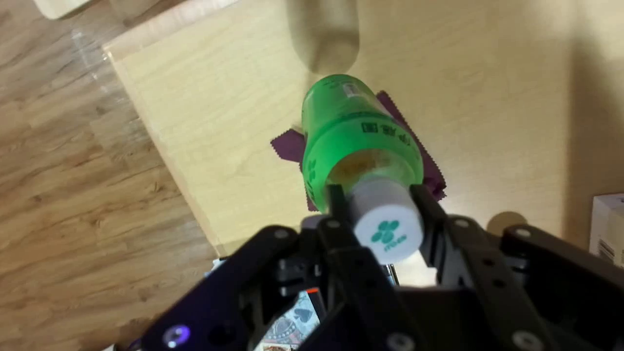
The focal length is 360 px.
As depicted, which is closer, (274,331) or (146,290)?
(274,331)

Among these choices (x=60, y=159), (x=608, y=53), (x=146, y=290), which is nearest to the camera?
(x=608, y=53)

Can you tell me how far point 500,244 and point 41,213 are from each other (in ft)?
6.66

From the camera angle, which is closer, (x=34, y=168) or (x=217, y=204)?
(x=217, y=204)

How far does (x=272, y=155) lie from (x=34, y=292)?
209.9 centimetres

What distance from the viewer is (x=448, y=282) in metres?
0.12

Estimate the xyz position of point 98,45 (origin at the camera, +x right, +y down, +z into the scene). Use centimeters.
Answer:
(-80.2, -48.6, 132.8)

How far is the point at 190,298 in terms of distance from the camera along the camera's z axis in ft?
0.30

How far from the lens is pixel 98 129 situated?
144.6 cm

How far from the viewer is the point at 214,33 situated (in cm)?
39.1

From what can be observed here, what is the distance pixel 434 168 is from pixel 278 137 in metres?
0.18

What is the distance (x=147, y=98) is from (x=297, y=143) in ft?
0.63

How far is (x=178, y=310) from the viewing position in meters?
0.09

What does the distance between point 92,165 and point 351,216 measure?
1664 millimetres

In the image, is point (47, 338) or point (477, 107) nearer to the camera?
point (477, 107)

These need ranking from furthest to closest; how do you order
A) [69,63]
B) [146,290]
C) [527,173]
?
[146,290]
[69,63]
[527,173]

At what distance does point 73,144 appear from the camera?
4.882 feet

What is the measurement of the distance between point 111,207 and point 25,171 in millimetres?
410

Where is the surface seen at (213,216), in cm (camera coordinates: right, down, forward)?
(-13.7, 5.4, 48.5)

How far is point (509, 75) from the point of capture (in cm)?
35.9

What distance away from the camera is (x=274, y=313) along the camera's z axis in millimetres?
118

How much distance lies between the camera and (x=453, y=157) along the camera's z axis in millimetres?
400

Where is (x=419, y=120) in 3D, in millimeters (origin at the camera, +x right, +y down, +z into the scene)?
(114, -61, 390)
